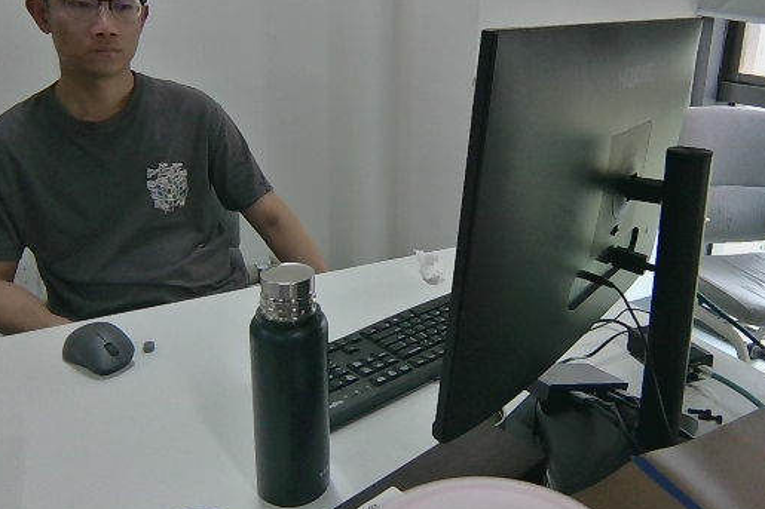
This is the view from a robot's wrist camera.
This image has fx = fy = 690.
**Question:** Would light from a torch held at the dark bottle located at (288, 325) have to travel left or right across the picture to reach the monitor?
**Answer:** Right.

**Question:** To line the dark bottle located at (288, 325) up horizontally with the monitor in the image, which way should it slide, left or right?
**Answer:** Right.

